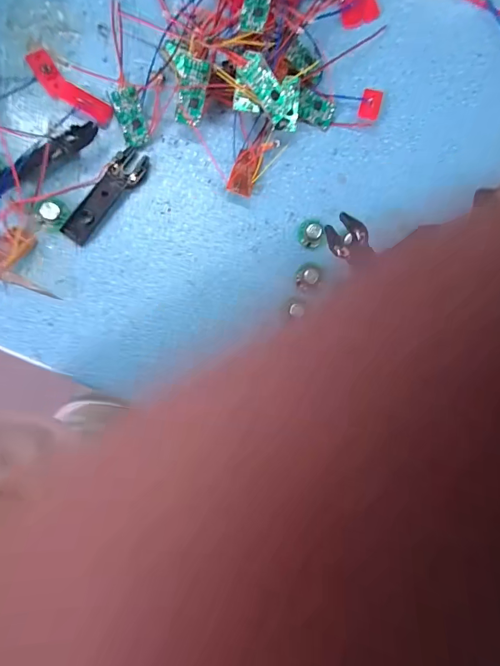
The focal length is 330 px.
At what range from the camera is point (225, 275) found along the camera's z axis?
0.29m

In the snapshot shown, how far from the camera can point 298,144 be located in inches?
11.86

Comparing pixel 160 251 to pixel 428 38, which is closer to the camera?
pixel 160 251

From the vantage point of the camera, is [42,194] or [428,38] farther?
[428,38]

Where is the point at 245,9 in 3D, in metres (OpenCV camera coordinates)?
(-0.003, -0.259, 0.263)

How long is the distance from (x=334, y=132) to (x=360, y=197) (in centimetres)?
6.5

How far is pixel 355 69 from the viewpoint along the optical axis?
0.31 meters

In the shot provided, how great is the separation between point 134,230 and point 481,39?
38.9 centimetres

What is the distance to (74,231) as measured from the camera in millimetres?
270

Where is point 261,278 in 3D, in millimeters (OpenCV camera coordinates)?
(11, -48, 291)

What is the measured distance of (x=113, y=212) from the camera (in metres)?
0.28

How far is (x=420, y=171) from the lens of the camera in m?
0.31

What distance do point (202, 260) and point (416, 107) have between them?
256 millimetres

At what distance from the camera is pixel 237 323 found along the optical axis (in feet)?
0.94

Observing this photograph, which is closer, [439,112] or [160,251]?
[160,251]

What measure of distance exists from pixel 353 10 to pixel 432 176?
0.17m

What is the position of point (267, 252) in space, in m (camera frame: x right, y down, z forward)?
(0.016, -0.071, 0.293)

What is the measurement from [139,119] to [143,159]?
0.03m

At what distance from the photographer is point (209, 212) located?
28.9cm

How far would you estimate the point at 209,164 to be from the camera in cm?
29.0

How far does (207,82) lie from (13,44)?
0.545ft
